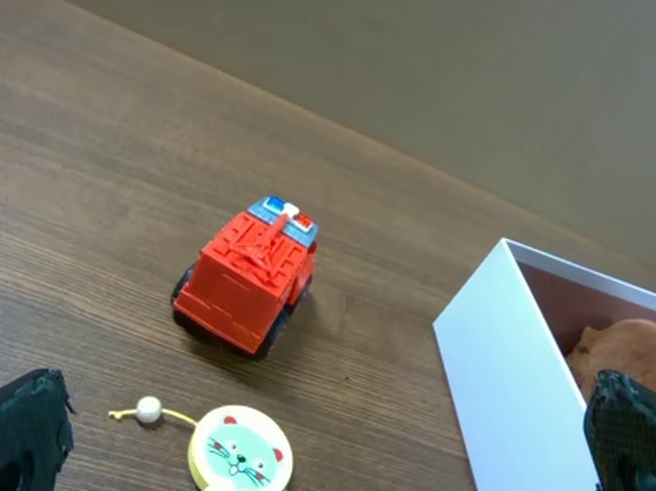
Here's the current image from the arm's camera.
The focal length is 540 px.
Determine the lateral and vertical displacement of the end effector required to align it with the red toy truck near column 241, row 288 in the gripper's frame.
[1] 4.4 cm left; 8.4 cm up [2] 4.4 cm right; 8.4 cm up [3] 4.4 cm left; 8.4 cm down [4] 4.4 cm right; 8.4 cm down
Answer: 3
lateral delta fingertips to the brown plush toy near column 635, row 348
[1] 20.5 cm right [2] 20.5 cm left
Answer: 1
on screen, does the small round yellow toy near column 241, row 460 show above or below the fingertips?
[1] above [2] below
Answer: 2
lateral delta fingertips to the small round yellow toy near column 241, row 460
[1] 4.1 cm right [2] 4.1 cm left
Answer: 2
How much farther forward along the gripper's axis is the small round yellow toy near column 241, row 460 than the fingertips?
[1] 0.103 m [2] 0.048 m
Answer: 1
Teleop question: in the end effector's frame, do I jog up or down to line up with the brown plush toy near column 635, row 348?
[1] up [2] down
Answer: 2
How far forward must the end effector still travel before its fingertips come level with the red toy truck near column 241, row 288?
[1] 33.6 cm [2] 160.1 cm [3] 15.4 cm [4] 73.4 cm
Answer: 3
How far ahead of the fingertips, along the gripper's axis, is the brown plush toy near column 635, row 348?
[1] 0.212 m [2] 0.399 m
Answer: 1
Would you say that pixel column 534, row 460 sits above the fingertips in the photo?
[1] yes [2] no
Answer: 2
